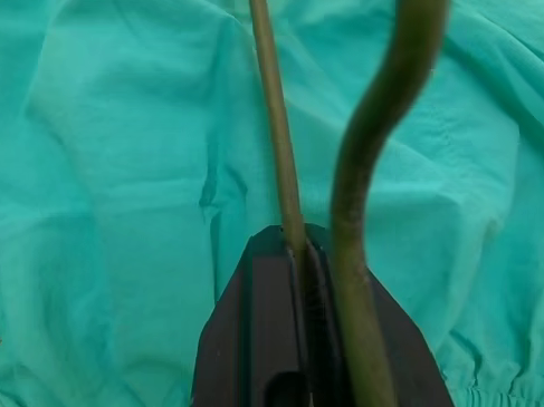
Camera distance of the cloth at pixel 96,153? It's roughly 10.6 centimeters from the lens.
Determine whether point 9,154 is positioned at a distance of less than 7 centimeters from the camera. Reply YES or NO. NO
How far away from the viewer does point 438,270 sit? 12.4 centimeters from the camera.
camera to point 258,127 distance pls It's roughly 11.2 centimeters from the lens.
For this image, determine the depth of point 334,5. I'd estimate 13.6 centimeters.
